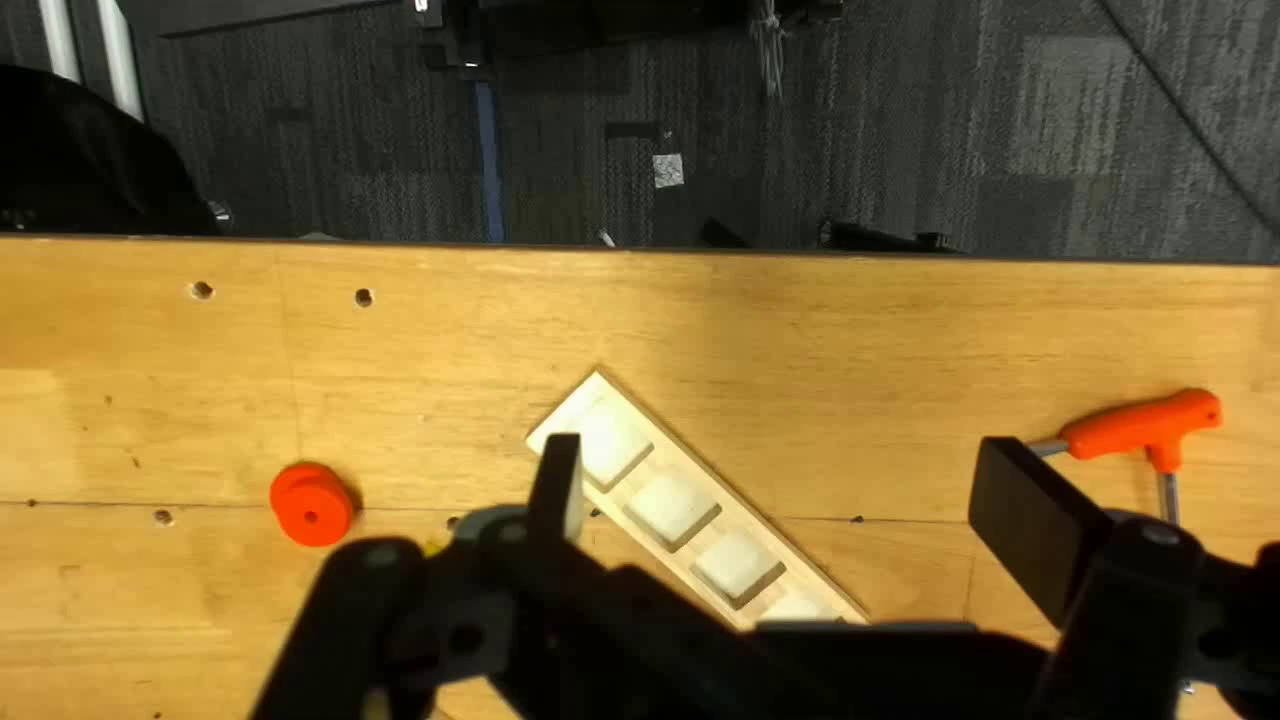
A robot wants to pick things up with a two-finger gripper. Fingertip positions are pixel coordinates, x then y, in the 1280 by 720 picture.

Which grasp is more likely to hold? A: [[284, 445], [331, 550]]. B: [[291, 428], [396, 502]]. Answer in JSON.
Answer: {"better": "A", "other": "slips"}

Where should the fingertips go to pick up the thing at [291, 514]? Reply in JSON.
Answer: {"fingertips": [[267, 456], [368, 532]]}

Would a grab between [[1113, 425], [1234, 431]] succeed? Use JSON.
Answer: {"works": false, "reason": "finger_hits_object"}

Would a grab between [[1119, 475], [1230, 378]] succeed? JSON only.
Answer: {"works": true}

